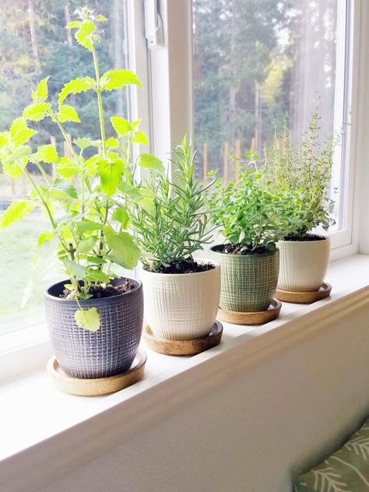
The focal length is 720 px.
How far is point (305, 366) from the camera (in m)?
1.196
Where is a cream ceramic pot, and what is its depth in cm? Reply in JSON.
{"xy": [181, 303], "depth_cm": 99.5}
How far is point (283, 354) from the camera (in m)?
1.145
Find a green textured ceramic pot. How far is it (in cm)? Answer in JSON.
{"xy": [247, 280], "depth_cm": 111.6}
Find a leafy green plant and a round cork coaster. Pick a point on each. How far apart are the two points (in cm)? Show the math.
Leafy green plant: pixel (171, 212), depth ≈ 100.0 cm
Round cork coaster: pixel (97, 382), depth ≈ 91.5 cm
Gap in the image plane ≈ 23.7 cm
Depth gap = 100.0 − 91.5 = 8.5 cm
Straight-line distance = √(gap in the image plane² + depth gap²) = √(23.7² + 8.5²) = 25.2 cm
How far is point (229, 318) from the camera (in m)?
1.145
